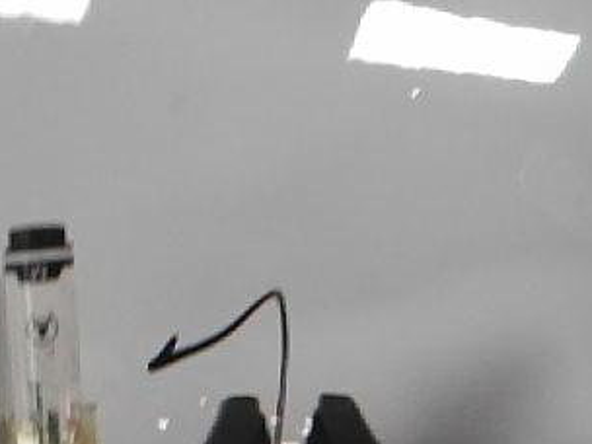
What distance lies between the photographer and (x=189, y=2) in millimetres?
269

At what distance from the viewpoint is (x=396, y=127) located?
32.1cm

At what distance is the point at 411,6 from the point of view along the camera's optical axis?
332 mm

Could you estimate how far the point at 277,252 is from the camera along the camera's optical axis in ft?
0.927

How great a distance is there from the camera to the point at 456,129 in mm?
343

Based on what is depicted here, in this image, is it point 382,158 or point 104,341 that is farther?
point 382,158

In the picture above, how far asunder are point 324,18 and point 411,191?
6.6cm

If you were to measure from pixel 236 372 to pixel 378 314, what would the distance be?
6.0 centimetres

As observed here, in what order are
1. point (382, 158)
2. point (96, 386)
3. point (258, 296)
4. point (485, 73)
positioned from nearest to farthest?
point (96, 386) < point (258, 296) < point (382, 158) < point (485, 73)

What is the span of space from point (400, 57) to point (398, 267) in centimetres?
7.2

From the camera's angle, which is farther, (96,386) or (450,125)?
(450,125)

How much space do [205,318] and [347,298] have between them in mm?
54

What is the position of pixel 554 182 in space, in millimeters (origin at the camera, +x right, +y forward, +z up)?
(103, 382, 16)

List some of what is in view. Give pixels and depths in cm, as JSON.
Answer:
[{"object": "marker", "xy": [41, 429], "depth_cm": 20.6}]

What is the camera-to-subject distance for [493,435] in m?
0.342

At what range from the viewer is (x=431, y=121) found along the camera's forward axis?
33.4 centimetres

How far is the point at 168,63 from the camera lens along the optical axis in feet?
0.861

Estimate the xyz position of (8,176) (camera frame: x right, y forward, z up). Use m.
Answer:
(-0.069, 0.230, 0.011)
